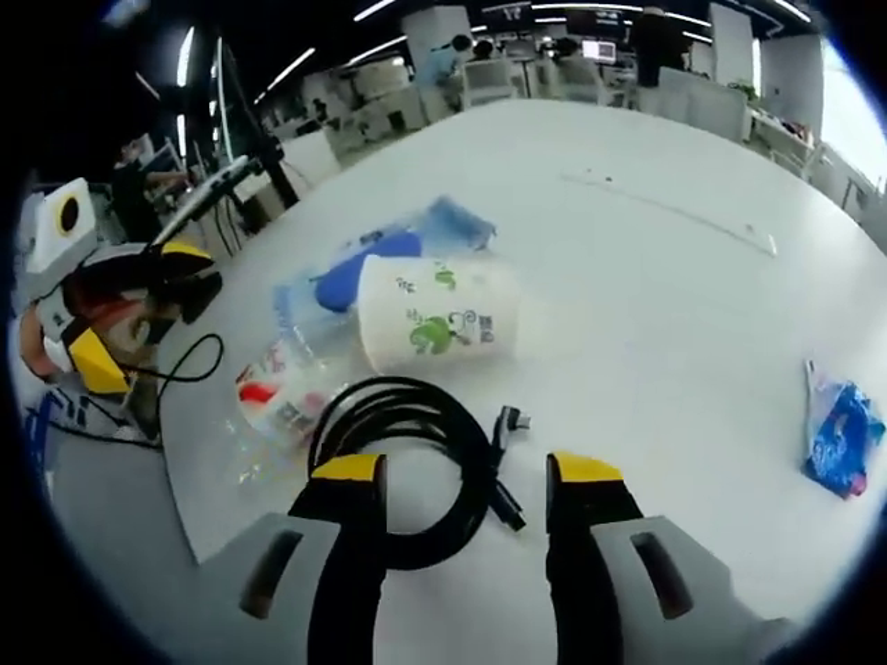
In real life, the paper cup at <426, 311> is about 8.2 centimetres long.
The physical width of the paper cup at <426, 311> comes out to 5.5 centimetres.
